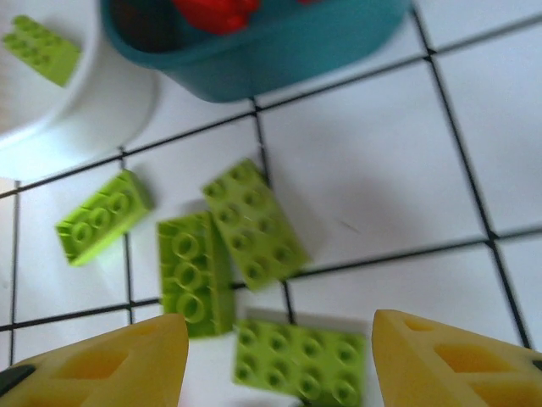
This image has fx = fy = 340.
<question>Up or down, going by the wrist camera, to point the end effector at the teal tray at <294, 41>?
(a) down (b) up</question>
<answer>b</answer>
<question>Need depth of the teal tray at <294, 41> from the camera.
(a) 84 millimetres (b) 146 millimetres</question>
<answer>b</answer>
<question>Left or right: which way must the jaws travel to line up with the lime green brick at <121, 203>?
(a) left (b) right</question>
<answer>a</answer>
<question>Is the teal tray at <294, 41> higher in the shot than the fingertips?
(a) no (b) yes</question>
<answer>b</answer>
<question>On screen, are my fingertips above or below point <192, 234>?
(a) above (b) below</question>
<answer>b</answer>
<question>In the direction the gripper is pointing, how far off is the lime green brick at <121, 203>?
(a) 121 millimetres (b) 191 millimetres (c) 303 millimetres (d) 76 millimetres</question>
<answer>a</answer>
